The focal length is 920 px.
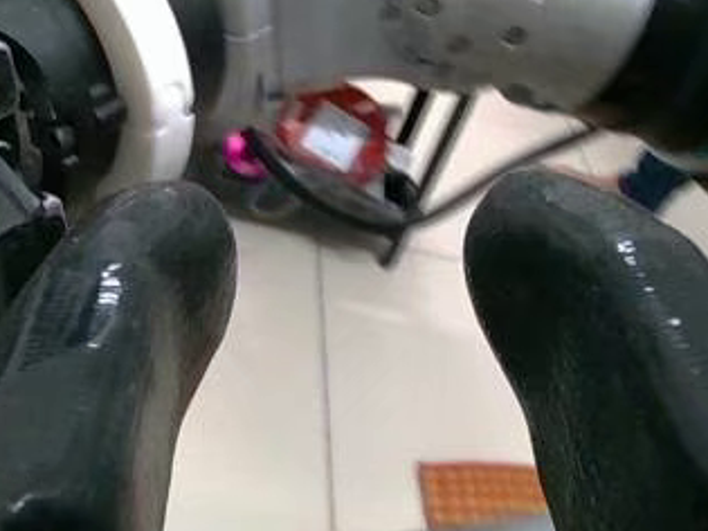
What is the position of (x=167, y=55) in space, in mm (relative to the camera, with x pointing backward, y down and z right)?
(-146, -34, -30)

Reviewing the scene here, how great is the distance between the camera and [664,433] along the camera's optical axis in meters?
0.067

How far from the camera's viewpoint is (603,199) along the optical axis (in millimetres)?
89

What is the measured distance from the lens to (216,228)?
0.097 meters

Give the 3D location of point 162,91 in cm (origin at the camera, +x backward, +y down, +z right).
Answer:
(-14.5, -2.8, -3.1)

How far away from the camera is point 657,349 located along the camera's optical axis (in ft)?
0.231

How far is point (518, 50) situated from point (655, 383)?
14.8cm

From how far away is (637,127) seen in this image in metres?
0.234

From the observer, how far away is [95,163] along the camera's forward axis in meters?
0.144

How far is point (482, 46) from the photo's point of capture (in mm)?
203

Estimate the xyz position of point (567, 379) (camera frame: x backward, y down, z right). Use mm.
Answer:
(-82, 9, 18)

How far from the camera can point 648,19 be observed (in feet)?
0.682

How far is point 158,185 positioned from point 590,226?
0.044 m

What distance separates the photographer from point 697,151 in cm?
23.7

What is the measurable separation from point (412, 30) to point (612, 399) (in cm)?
13.9

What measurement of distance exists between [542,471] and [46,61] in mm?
88

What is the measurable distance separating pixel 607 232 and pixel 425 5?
12.5 centimetres
